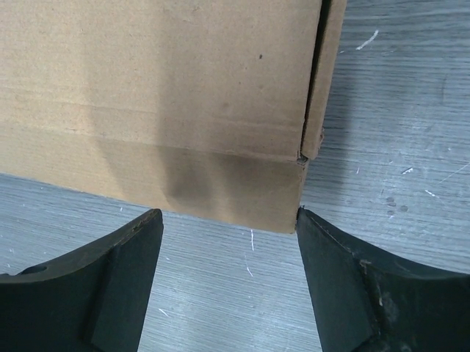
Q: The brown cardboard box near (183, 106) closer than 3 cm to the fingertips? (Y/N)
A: N
